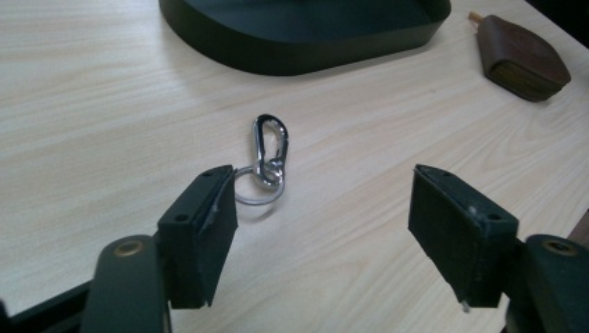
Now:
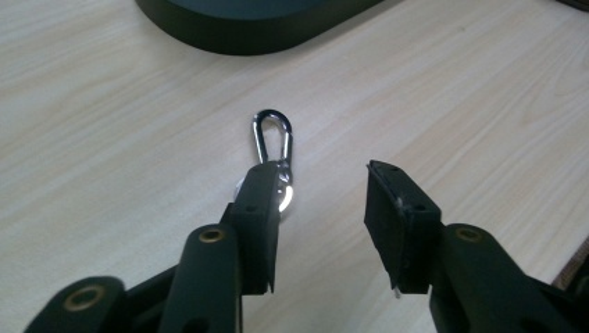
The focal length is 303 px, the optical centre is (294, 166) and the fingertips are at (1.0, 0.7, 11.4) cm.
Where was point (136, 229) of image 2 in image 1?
[122, 198]
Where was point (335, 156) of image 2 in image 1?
[325, 166]
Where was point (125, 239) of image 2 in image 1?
[109, 205]
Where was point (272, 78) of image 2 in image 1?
[274, 95]
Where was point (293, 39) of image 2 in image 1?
[296, 68]
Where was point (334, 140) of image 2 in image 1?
[324, 153]
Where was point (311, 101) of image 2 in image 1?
[306, 119]
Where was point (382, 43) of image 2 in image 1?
[370, 88]
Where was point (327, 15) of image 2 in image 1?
[327, 55]
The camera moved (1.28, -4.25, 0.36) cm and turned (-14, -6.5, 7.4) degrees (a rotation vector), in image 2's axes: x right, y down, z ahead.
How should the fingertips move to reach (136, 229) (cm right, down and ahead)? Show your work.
In image 1: (122, 198)
Lens distortion: small
Corrected for the turn = (122, 198) rotated by (14, 6.5, -7.4) degrees = (166, 143)
Parallax in y = 143 − 229 = -86 px
Pixels from centre = 143 − 166 = -23 px
Depth = (focal length × move down − pixels from centre × move ahead) ÷ parallax = (303 × (-4.25) − (-23) × 0.36) ÷ (-86) = (-1287.75 − (-8.28)) ÷ (-86) = -1279.47 ÷ (-86) = 14.9 cm
Right of the camera = (x − centre x) × depth ÷ focal length = (136 − 294) × 14.9 ÷ 303 = -7.8 cm
Down from the camera = (y − centre y) × depth ÷ focal length = (229 − 166) × 14.9 ÷ 303 = 3.1 cm
Offset = (right, down, depth) − fingertips = (-7.8, 3.1, 14.9) − (1.0, 0.7, 11.4) = (-8.8, 2.4, 3.5) cm
Is that point where the fingertips would close? no
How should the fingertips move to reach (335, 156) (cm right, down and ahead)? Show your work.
In image 1: (325, 166)
Lens distortion: small
Corrected for the turn = (325, 166) rotated by (14, 6.5, -7.4) degrees = (357, 83)
Parallax in y = 83 − 156 = -73 px
Pixels from centre = 83 − 166 = -83 px
Depth = (focal length × move down − pixels from centre × move ahead) ÷ parallax = (303 × (-4.25) − (-83) × 0.36) ÷ (-73) = (-1287.75 − (-29.88)) ÷ (-73) = -1257.87 ÷ (-73) = 17.2 cm
Right of the camera = (x − centre x) × depth ÷ focal length = (335 − 294) × 17.2 ÷ 303 = 2.3 cm
Down from the camera = (y − centre y) × depth ÷ focal length = (156 − 166) × 17.2 ÷ 303 = -0.6 cm
Offset = (right, down, depth) − fingertips = (2.3, -0.6, 17.2) − (1.0, 0.7, 11.4) = (1.3, -1.3, 5.8) cm
Is that point where the fingertips would close? no
